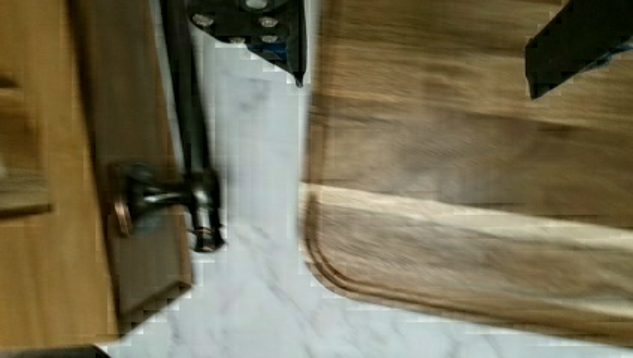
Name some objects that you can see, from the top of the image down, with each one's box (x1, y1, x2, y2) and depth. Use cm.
1. wooden cutting board: [305, 0, 633, 345]; 36.5 cm
2. wooden drawer: [0, 0, 191, 349]; 28.9 cm
3. dark bronze handle: [110, 0, 224, 252]; 31.0 cm

